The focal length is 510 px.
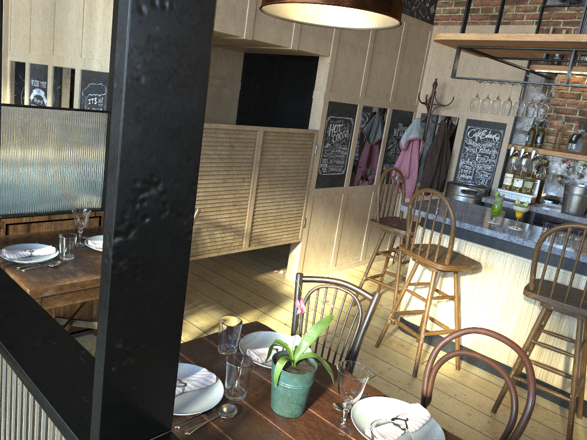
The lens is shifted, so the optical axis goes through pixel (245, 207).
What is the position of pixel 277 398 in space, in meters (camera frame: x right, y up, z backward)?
(0.10, -0.56, -1.48)

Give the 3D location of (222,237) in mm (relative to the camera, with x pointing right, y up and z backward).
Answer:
(-174, -233, -3860)

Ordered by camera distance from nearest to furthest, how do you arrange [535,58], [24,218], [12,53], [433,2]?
[24,218]
[535,58]
[12,53]
[433,2]

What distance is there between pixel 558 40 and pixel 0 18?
3.00 meters

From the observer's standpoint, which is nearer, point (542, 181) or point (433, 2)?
point (542, 181)

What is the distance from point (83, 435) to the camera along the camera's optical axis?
304mm

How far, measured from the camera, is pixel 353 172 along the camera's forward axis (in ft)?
15.9

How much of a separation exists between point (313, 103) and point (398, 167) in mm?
1316

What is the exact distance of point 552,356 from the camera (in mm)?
3108

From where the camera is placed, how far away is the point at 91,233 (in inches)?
116

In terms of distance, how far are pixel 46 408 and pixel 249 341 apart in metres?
1.60

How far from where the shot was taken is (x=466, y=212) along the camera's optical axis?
372 centimetres

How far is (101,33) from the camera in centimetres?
303

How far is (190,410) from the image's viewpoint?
145cm

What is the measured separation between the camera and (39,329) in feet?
1.38

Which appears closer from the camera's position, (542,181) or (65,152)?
(65,152)

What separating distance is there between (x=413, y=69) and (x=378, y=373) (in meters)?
3.21

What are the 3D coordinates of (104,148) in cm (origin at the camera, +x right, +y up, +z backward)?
(-85, 35, -304)

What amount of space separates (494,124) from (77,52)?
3.78m

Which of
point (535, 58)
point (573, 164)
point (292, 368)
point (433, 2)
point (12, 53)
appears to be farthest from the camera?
point (433, 2)

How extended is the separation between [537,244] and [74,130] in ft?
8.71

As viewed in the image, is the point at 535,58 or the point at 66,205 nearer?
the point at 66,205

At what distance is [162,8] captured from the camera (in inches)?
9.5
